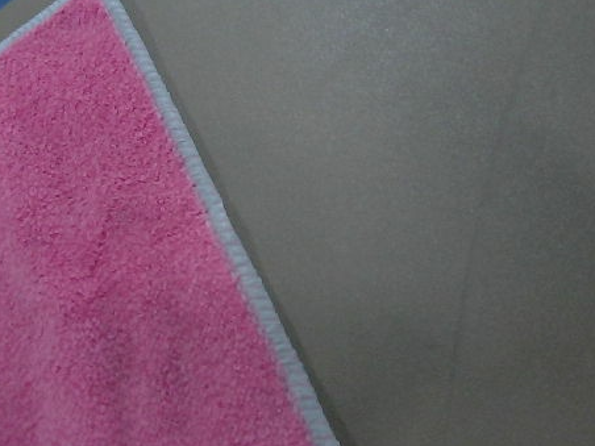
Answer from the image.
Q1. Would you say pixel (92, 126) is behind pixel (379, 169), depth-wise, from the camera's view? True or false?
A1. true

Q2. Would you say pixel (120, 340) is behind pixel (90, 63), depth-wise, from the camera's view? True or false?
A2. false

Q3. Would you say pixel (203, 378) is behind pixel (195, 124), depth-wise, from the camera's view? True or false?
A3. false

